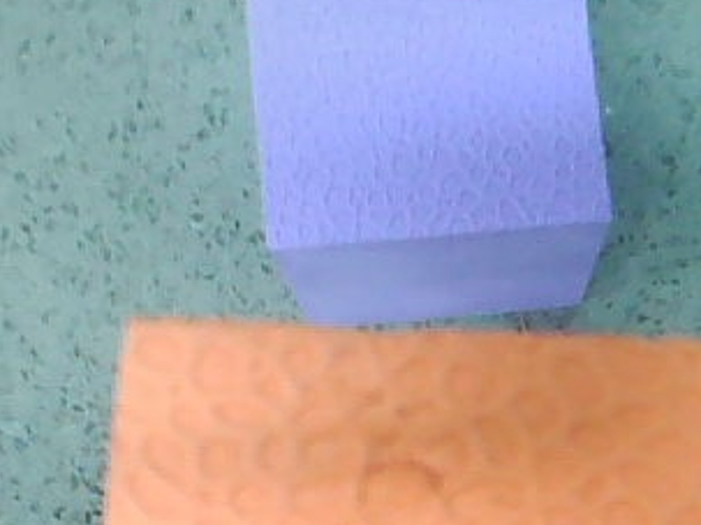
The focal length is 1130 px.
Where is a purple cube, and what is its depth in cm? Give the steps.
Position in the image: (422, 61)
Endpoints: (259, 129), (598, 99)
Apparent span = sqrt((598 - 259)**2 + (129 - 99)**2) = 340 px
Physical span ~ 5.9 cm
Distance = focal length * physical span / apparent span = 1130 * 5.9 / 340 = 19.6 cm
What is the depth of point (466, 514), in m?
0.086
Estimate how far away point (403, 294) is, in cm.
23.0
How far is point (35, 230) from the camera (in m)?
0.258
